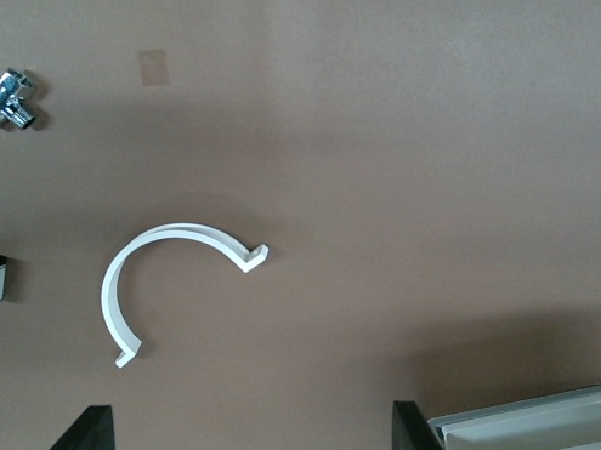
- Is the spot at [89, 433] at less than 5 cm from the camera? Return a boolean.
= false
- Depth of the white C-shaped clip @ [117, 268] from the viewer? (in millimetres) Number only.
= 450
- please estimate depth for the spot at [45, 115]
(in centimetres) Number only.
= 42
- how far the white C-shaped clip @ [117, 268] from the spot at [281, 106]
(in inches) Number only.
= 9
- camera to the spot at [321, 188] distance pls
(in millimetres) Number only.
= 444
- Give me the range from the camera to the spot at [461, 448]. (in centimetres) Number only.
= 50
